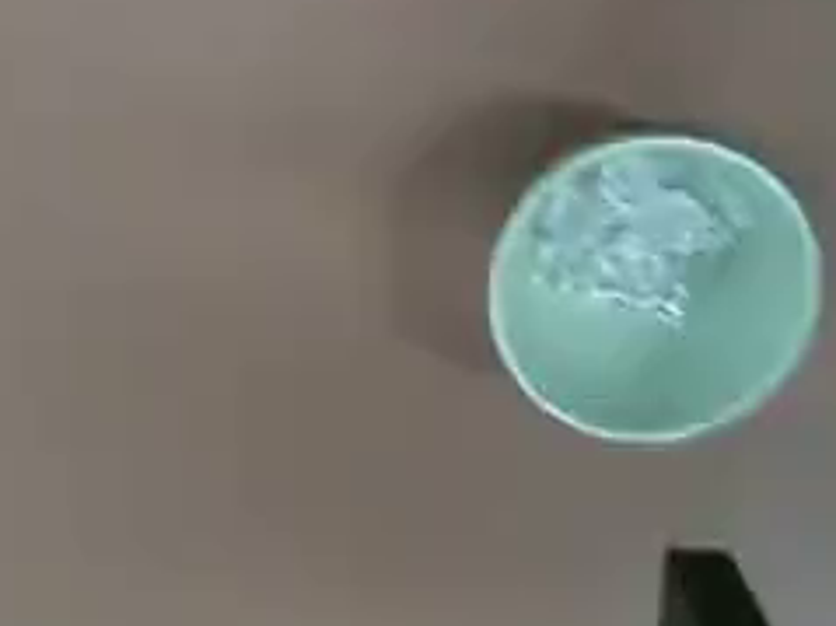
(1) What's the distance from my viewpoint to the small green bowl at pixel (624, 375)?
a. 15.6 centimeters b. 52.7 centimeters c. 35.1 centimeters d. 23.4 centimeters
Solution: b
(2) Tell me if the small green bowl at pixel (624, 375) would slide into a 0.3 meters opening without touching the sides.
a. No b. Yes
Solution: b
